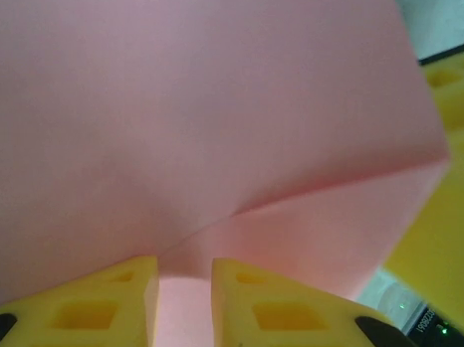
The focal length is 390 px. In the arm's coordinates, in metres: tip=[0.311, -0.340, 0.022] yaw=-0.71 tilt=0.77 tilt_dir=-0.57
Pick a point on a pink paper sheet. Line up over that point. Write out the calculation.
Pink paper sheet: pixel (114, 72)
Spot straight below the gripper: (176, 269)
Error right in the image ≈ -0.013 m
Error up in the image ≈ 0.051 m
Image right, in the arm's axes = (cos(yaw), sin(yaw)) = (cos(-0.71), sin(-0.71)) = (0.758, -0.652)
Image up, in the arm's axes = (-sin(yaw), cos(yaw)) = (0.652, 0.758)
Move = error right × image right + error up × image up = -0.013 × (0.758, -0.652) + 0.051 × (0.652, 0.758) = (0.023, 0.047) m
Target = tip + move = (0.311, -0.340) + (0.023, 0.047) = (0.334, -0.293) m
Length of the move = √(0.023² + 0.047²) = 0.052 m
Lined up already (within 0.02 m)? 0.052 ≥ 0.02, so no
